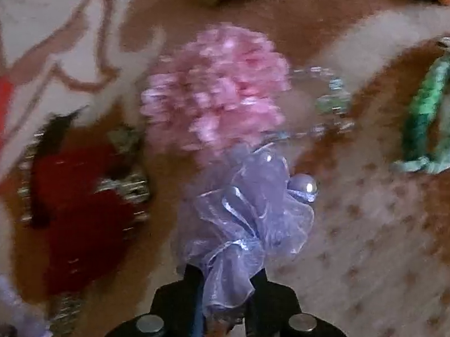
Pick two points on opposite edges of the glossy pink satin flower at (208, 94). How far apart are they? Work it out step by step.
Actual size: about 8.8 cm
Edges: (146, 117), (288, 67)
Apparent size = sqrt((288 - 146)^2 + (117 - 67)^2) = 151 px
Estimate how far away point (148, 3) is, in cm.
35.7
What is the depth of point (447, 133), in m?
0.138
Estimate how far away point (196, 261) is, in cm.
10.1
